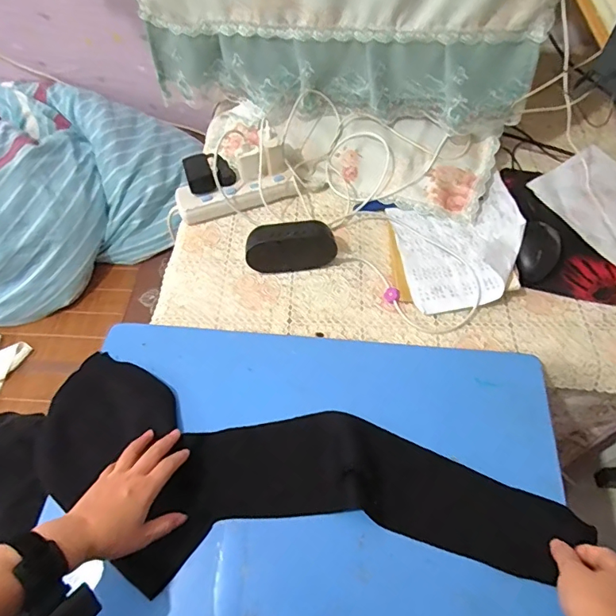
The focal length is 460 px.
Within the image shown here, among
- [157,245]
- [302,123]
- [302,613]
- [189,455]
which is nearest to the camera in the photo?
[302,613]

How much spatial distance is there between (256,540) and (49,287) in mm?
817

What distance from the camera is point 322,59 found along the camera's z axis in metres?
0.769

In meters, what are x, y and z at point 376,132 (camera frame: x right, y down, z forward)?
(0.125, -0.319, 0.835)

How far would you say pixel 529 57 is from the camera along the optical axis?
0.686 metres

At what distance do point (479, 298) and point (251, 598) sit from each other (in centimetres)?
48.8

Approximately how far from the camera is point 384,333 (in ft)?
2.198

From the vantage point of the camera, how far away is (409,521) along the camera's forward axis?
512 mm

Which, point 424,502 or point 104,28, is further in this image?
point 104,28

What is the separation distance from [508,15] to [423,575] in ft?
2.392

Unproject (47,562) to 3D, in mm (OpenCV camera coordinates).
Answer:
(-219, 214, 387)

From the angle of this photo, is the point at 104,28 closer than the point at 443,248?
No

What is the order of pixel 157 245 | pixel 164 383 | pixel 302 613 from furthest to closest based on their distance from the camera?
pixel 157 245 → pixel 164 383 → pixel 302 613

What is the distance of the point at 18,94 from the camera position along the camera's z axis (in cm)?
124.1

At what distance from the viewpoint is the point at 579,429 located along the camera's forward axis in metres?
0.856

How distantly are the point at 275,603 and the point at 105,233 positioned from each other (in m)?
0.917

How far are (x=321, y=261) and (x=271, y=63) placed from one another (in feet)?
1.167

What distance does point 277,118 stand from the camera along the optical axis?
86.4 cm

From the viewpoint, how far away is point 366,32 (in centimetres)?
72.0

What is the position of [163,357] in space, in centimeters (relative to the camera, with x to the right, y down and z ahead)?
(-20.0, 6.9, 63.9)

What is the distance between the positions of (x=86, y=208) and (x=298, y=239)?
0.653 meters

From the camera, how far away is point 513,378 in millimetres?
598

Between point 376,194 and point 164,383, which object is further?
point 376,194
